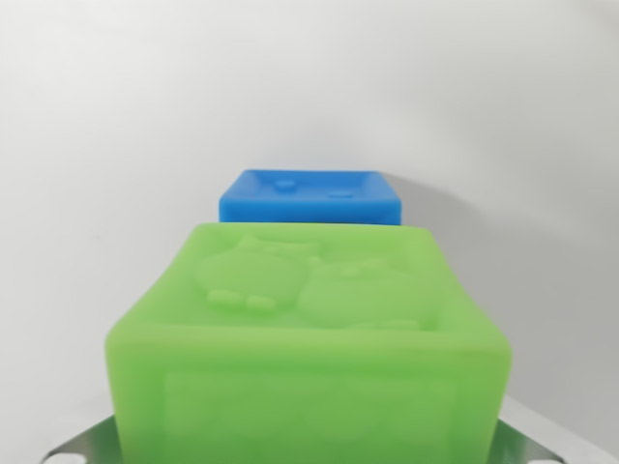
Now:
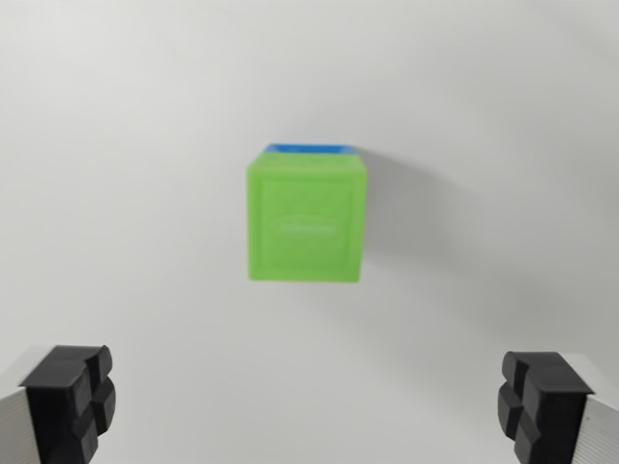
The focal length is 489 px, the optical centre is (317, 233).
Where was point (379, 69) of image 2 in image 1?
[434, 42]
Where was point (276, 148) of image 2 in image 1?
[257, 177]
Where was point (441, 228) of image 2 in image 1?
[528, 304]
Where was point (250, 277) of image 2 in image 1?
out of view
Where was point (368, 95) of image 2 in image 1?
[413, 87]
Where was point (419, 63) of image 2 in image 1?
[503, 31]
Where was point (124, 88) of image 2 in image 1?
out of view
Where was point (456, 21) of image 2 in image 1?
out of view
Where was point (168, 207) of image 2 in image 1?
[83, 272]
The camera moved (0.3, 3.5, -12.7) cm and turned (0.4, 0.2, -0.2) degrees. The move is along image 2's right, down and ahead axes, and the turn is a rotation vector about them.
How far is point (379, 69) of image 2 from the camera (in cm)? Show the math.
Match in image 1: (434, 42)
Lens distortion: small
Without the rotation = (434, 42) rotated by (-0.4, -0.2, 0.2) degrees = (433, 46)
Parallax in x = 433 - 379 = 54 px
Pixels from centre = 433 - 317 = 116 px
Depth = (focal length * move right - pixels from centre * move ahead) / parallax = (489 * 0.3 - 116 * (-12.7)) / 54 = (146.7 - (-1473.2)) / 54 = 1619.9 / 54 = 30.0 cm
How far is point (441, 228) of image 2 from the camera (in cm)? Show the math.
Match in image 1: (528, 304)
Lens distortion: small
Without the rotation = (528, 304) rotated by (-0.4, -0.2, 0.2) degrees = (526, 308)
Parallax in x = 526 - 441 = 85 px
Pixels from centre = 526 - 317 = 209 px
Depth = (focal length * move right - pixels from centre * move ahead) / parallax = (489 * 0.3 - 209 * (-12.7)) / 85 = (146.7 - (-2654.3)) / 85 = 2801 / 85 = 33.0 cm
